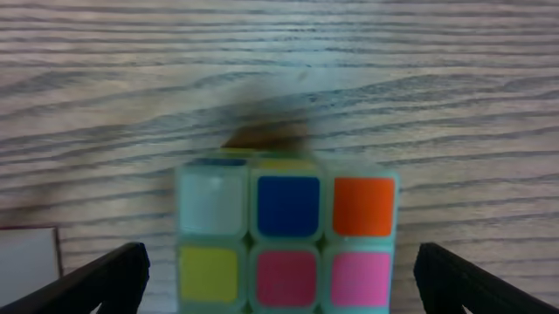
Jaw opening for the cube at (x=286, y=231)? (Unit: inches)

0.6 inches.

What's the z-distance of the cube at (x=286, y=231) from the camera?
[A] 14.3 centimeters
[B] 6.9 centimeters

B

